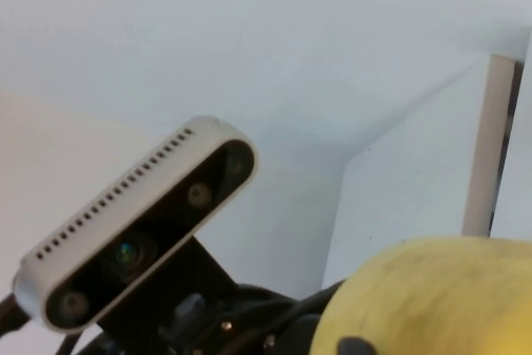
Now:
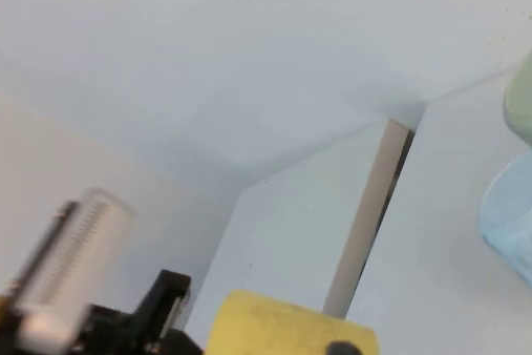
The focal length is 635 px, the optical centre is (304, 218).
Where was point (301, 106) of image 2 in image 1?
[393, 63]
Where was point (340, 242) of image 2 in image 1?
[462, 197]
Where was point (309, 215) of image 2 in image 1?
[422, 176]
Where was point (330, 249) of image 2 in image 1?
[452, 206]
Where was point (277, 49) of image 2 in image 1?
[357, 9]
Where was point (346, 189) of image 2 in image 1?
[458, 140]
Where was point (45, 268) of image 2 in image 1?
moved
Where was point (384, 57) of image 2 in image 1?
out of view
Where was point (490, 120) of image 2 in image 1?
out of view
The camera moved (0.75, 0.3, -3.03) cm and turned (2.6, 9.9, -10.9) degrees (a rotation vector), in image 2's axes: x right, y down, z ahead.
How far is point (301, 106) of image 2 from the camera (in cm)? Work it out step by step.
Match in image 1: (393, 63)
Lens distortion: small
Corrected for the turn = (393, 63) rotated by (-2.6, -9.9, 10.9) degrees = (307, 104)
Parallax in x = 307 - 301 = 6 px, too small to triangulate
Depth by eye ≈ 94.3 cm
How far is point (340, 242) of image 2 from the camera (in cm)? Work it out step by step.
Match in image 1: (462, 197)
Lens distortion: small
Corrected for the turn = (462, 197) rotated by (-2.6, -9.9, 10.9) degrees = (348, 245)
Parallax in x = 348 - 340 = 8 px, too small to triangulate
Depth by eye ≈ 85.1 cm
